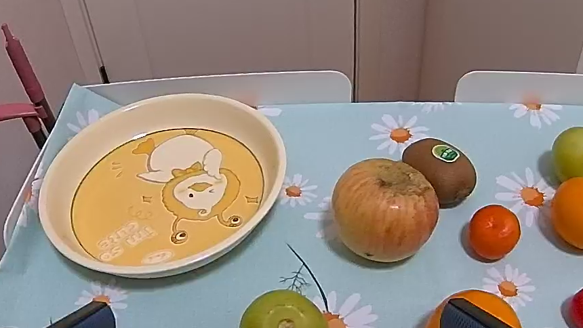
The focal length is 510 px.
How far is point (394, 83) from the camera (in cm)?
150.4
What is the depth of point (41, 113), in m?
0.63
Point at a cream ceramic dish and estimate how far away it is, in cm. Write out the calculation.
Location: (165, 183)
Endpoints: (41, 222), (284, 149)
Size in pixels = √((284 - 41)² + (222 - 149)²) = 254 px
Physical size ≈ 19.9 cm
Depth = focal length · physical size / size in pixels = 510 · 19.9 / 254 = 40.0 cm
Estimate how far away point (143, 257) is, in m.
0.36
